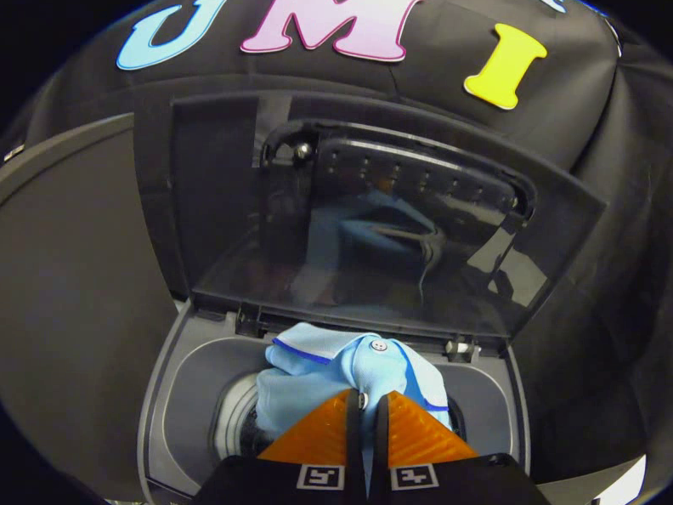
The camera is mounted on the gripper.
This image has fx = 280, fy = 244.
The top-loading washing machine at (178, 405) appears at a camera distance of 0.188 m.
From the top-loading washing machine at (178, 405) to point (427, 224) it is 0.287 m.
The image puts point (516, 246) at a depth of 0.211 m.
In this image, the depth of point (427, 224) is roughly 0.209 m.
